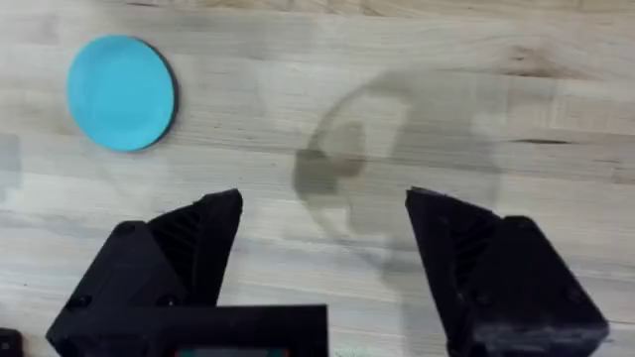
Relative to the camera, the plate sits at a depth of 369 millimeters.
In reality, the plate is 119 millimeters wide.
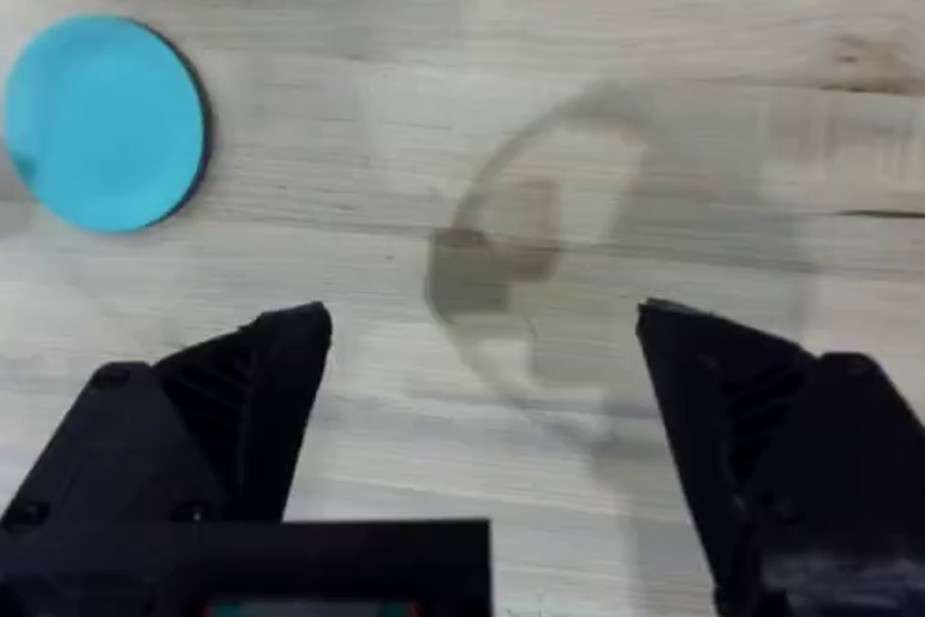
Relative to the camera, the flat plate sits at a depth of 370 millimeters.
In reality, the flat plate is 119 millimeters wide.
